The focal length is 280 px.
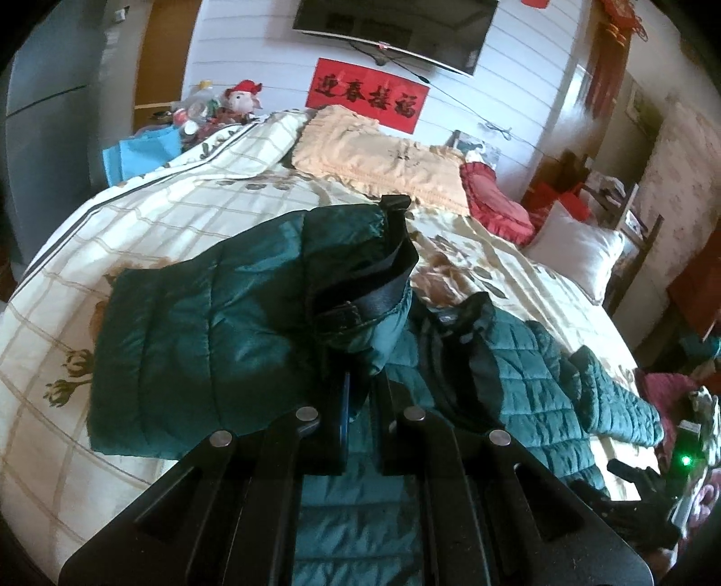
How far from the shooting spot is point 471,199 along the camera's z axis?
3.067 feet

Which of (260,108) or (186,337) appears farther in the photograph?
(260,108)

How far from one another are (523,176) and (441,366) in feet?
4.212

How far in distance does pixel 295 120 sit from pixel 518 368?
101.2cm

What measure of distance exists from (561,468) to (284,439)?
355mm

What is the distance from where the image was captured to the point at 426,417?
73mm

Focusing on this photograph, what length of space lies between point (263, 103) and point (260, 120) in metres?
0.219

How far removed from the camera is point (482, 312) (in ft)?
1.238

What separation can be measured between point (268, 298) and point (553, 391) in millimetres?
390

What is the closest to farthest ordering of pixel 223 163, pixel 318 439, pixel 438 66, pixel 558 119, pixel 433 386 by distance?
pixel 318 439 < pixel 433 386 < pixel 223 163 < pixel 438 66 < pixel 558 119

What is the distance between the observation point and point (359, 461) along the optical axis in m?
0.198

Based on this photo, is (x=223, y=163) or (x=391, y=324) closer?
(x=391, y=324)

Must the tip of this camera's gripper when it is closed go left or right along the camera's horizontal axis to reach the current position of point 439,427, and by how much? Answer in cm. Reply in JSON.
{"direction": "right", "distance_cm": 2.3}

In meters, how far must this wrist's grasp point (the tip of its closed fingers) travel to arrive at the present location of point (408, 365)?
0.175

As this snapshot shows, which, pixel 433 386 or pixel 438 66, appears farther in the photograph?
pixel 438 66

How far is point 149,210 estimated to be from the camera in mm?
400

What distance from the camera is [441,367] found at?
0.297 m

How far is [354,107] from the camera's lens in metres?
0.991

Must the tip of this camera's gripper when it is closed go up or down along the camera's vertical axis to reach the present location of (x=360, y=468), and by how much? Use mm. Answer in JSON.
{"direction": "down", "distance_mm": 105}

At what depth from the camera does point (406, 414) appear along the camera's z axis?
7.4cm

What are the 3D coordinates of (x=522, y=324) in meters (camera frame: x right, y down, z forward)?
(0.271, 0.048, 0.396)

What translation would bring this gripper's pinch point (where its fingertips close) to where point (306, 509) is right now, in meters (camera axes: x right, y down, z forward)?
(-0.038, 0.125, 0.029)

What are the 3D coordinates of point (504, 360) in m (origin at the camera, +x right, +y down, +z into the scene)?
(0.207, 0.091, 0.342)

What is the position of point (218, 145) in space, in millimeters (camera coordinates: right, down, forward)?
(-432, -466, 700)

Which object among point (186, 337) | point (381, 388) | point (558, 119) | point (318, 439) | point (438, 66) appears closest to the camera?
point (318, 439)

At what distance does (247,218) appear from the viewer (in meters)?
0.480

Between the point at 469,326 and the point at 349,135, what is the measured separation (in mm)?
814
